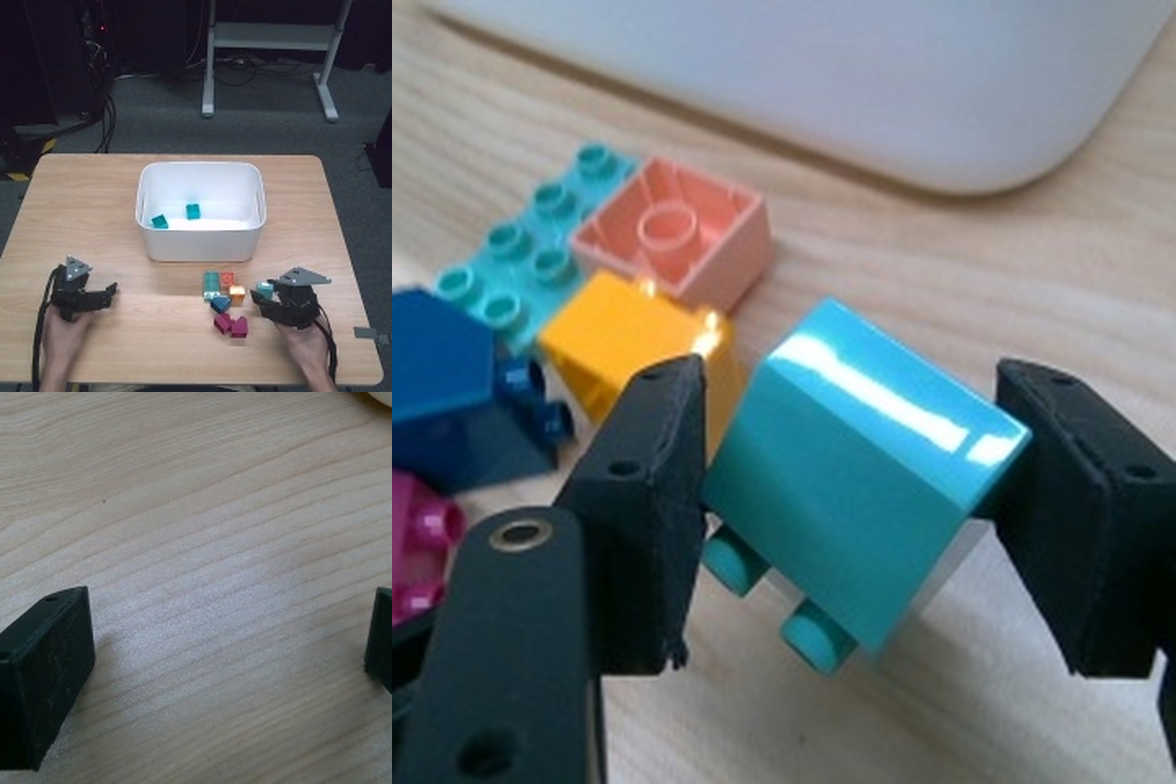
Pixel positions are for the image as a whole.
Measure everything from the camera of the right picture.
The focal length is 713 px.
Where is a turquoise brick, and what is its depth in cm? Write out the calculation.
Pixel: (870, 469)
Opposite edges: (736, 417), (937, 557)
Size in the image = sqrt((937 - 736)^2 + (557 - 417)^2) = 245 px
Actual size: about 3.0 cm
Depth = focal length * actual size / size in the image = 713 * 3.0 / 245 = 8.7 cm
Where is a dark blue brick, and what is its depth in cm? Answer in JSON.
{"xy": [436, 384], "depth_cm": 12.7}
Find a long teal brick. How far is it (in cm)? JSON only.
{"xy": [530, 273], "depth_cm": 16.8}
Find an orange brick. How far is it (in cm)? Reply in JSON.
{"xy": [619, 334], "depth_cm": 12.8}
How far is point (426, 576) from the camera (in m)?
0.134
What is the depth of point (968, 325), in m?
0.160
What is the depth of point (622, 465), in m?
0.075
